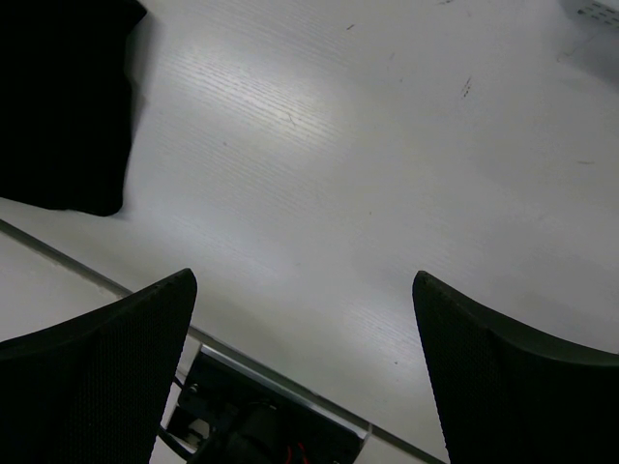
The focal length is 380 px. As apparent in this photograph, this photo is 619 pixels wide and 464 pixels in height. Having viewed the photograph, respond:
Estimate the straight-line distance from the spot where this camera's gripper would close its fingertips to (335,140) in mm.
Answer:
235

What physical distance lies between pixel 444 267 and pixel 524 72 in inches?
7.25

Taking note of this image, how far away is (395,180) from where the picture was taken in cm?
35.5

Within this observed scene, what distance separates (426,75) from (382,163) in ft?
0.282

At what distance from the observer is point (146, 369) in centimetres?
10.6

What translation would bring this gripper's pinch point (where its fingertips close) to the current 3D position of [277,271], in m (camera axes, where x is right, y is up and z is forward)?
(-0.036, -0.024, 0.240)

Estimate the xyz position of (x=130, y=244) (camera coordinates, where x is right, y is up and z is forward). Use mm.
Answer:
(-207, -16, 415)

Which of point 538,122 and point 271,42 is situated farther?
point 271,42

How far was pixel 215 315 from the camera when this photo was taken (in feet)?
1.343

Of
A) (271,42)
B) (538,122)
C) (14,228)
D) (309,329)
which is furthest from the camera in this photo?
(14,228)

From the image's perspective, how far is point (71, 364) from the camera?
74 mm

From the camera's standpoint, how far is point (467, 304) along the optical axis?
10.4 centimetres

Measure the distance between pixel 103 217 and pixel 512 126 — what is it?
0.423 metres

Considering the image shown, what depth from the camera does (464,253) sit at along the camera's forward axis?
0.353m

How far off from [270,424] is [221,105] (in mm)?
319

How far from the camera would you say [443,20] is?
1.075ft

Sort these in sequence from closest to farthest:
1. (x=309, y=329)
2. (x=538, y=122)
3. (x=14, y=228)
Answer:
1. (x=538, y=122)
2. (x=309, y=329)
3. (x=14, y=228)

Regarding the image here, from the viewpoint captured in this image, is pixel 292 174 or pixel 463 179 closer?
pixel 463 179

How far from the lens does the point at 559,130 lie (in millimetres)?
324

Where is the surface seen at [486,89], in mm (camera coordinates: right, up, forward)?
(148, 123, 330)

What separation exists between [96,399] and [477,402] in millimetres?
86

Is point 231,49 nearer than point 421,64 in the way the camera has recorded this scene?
No

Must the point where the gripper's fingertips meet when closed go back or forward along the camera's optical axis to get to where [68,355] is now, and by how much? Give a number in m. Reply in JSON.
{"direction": "back", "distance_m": 0.076}

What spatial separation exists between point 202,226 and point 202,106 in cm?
12.1

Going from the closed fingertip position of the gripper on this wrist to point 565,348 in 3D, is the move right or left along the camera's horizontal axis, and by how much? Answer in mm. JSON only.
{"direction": "right", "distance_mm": 55}

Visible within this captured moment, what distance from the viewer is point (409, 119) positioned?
0.345m

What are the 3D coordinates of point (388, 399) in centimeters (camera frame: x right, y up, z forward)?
(7.2, -17.5, 38.8)
